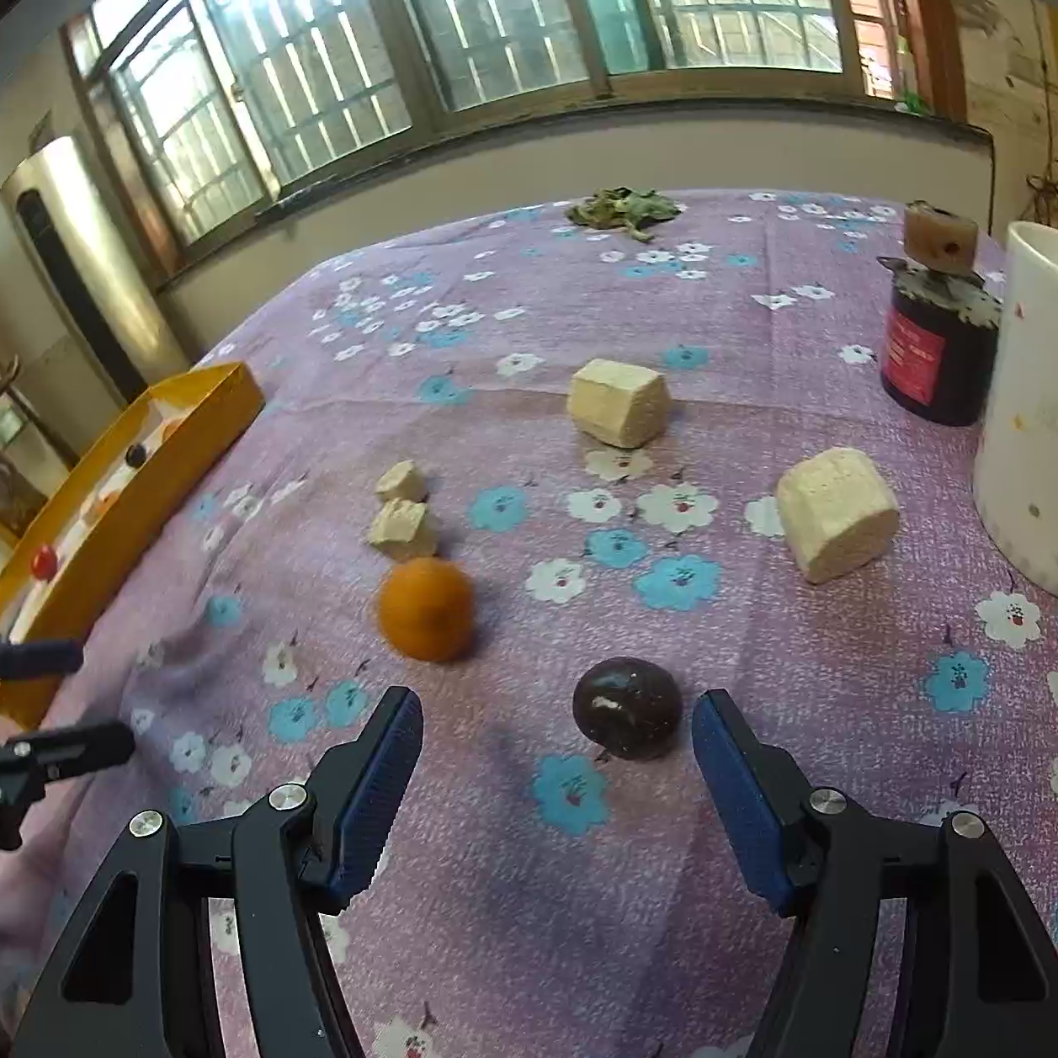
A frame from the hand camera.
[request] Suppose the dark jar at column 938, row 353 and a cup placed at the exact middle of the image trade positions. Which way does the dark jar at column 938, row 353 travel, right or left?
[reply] left
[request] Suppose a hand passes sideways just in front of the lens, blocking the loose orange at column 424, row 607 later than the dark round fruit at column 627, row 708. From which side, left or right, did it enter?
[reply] right
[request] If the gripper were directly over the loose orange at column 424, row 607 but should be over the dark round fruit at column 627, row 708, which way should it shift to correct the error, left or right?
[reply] right
